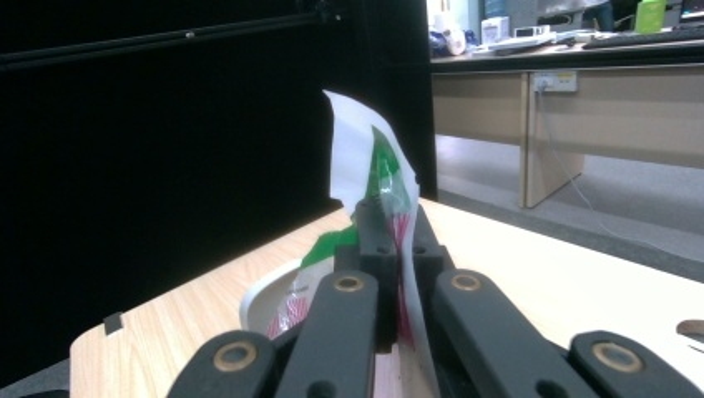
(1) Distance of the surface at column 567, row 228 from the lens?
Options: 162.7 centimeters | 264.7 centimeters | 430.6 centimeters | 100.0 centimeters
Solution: 162.7 centimeters
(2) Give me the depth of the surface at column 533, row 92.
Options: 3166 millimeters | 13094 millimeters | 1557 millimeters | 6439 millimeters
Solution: 1557 millimeters
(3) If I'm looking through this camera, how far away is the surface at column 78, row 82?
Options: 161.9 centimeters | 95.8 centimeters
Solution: 95.8 centimeters
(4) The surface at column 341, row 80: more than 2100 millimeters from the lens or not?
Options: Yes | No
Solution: No
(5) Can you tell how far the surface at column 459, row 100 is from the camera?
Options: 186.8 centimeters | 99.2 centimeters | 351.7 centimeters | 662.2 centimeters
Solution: 186.8 centimeters
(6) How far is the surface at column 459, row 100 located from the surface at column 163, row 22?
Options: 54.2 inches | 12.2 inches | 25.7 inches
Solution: 54.2 inches
